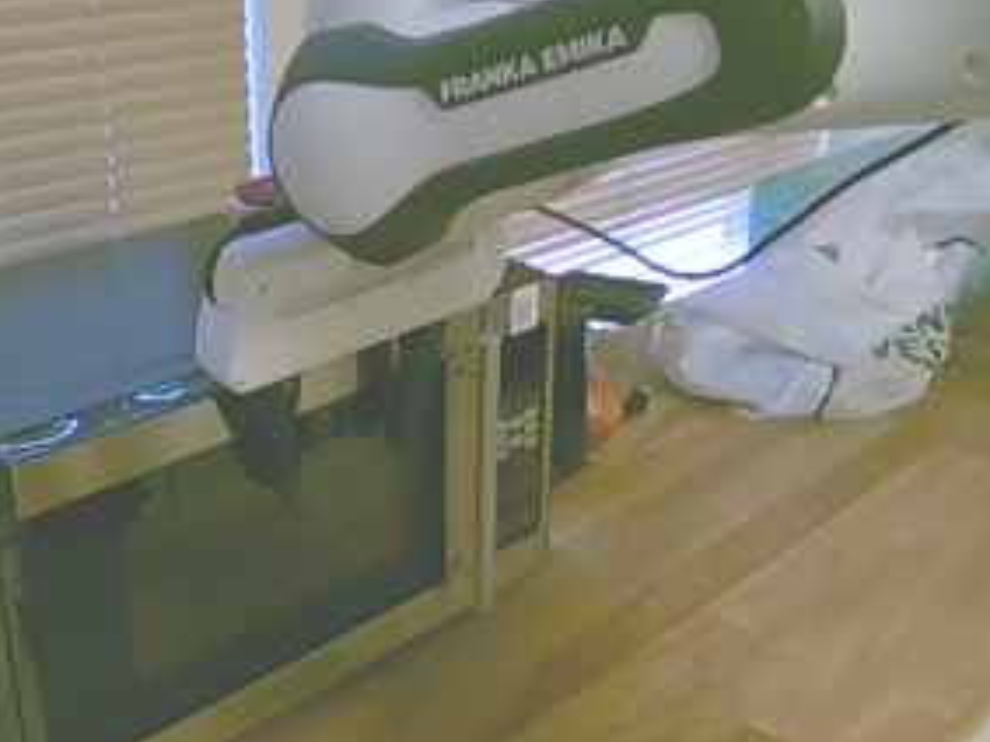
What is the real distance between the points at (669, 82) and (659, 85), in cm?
0.4
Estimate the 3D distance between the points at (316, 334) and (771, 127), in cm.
32.6
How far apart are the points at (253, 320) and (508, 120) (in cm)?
23.6
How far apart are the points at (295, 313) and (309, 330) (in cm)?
1.7
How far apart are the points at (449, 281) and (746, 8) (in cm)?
36.7
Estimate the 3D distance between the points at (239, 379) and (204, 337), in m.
0.03
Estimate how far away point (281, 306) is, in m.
0.72
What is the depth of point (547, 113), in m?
0.50
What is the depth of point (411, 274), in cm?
77.2
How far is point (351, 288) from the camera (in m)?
0.75
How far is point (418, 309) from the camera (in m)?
0.79
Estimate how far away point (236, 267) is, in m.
0.70
